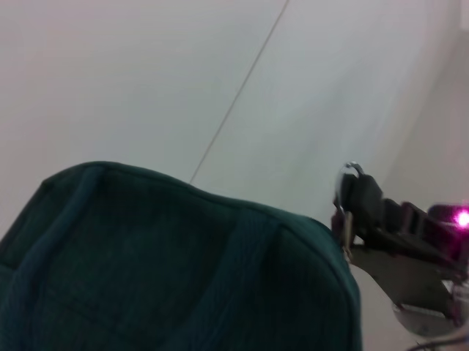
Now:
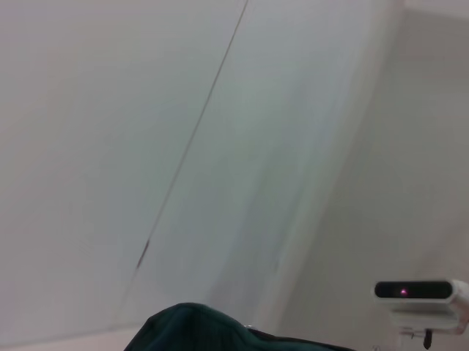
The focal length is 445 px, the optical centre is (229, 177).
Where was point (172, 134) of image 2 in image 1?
[206, 114]
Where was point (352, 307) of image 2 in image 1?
[381, 341]
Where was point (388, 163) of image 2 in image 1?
[429, 192]
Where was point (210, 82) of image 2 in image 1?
[249, 67]
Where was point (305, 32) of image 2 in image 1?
[350, 38]
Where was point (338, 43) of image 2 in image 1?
[383, 58]
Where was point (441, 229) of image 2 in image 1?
out of view
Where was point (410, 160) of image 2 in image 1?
[454, 191]
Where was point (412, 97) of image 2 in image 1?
[459, 127]
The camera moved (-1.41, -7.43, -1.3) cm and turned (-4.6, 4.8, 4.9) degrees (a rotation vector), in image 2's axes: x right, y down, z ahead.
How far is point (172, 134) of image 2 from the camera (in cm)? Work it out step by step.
In image 1: (206, 114)
Lens distortion: small
Corrected for the turn = (206, 114) rotated by (4.6, -4.8, -4.9) degrees = (161, 80)
Disparity in y = 80 − 134 = -54 px
Pixels from centre = 80 − 177 = -97 px
Depth = (focal length × move down − pixels from centre × move ahead) / disparity = (445 × (-7.43) − (-97) × (-1.3)) / (-54) = (-3306.35 − 126.1) / (-54) = -3432.45 / (-54) = 63.6 cm
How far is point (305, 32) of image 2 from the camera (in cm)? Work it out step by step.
In image 1: (350, 38)
Lens distortion: small
Corrected for the turn = (350, 38) rotated by (4.6, -4.8, -4.9) degrees = (300, -8)
Disparity in y = -8 − 32 = -40 px
Pixels from centre = -8 − 177 = -185 px
Depth = (focal length × move down − pixels from centre × move ahead) / disparity = (445 × (-7.43) − (-185) × (-1.3)) / (-40) = (-3306.35 − 240.5) / (-40) = -3546.85 / (-40) = 88.7 cm
